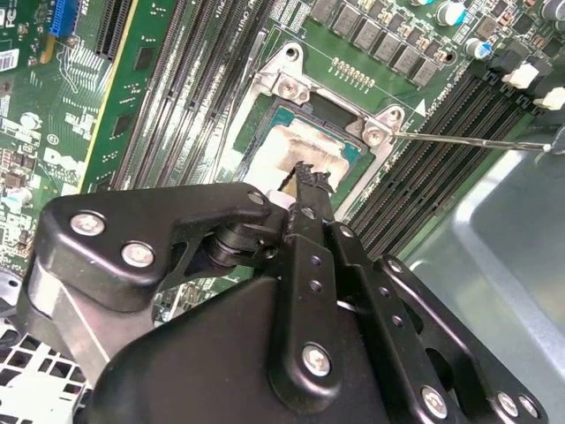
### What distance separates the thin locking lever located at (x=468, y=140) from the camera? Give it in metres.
0.165 m

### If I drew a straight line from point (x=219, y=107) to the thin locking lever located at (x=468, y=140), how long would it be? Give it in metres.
0.118 m

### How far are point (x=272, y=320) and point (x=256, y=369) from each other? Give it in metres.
0.013 m

